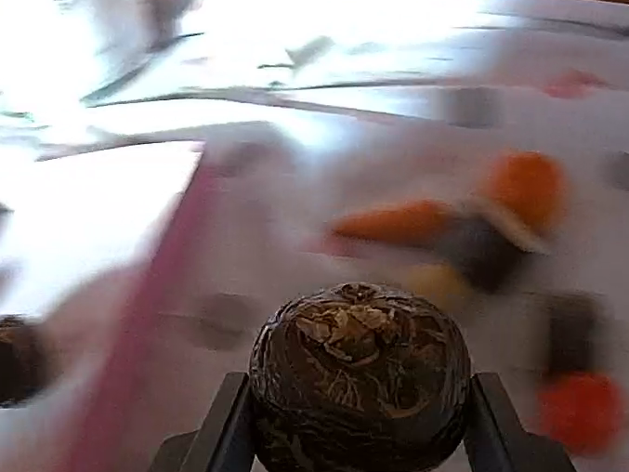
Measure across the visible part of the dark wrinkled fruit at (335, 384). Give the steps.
Physical size ≈ 4.5 cm
Edges: (248, 388), (472, 380)
Size in pixels = √((472 − 248)² + (388 − 380)²) = 224 px
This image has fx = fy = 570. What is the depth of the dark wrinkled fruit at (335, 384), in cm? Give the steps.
Depth = focal length × physical size / size in pixels = 570 × 4.5 / 224 = 11.5 cm
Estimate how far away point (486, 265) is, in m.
0.217
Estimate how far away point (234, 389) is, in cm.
10.8
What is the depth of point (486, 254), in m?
0.216
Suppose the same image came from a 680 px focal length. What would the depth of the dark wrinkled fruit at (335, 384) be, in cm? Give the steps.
Depth = focal length × physical size / size in pixels = 680 × 4.5 / 224 = 13.7 cm
